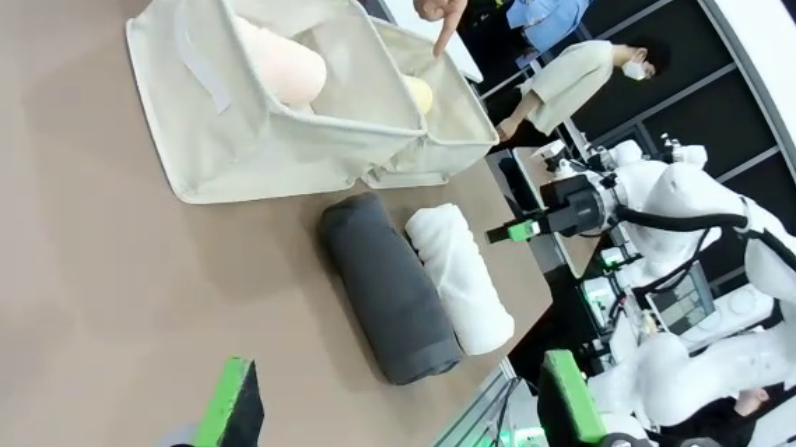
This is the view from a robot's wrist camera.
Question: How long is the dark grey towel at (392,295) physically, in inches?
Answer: Roughly 7.8 inches at its longest.

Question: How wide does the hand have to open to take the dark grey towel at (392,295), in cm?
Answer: Looks like 8.4 centimetres.

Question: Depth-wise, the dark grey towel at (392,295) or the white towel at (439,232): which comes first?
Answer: Going with the dark grey towel.

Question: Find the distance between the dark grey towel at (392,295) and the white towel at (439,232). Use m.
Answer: Best guess: 0.182 metres.

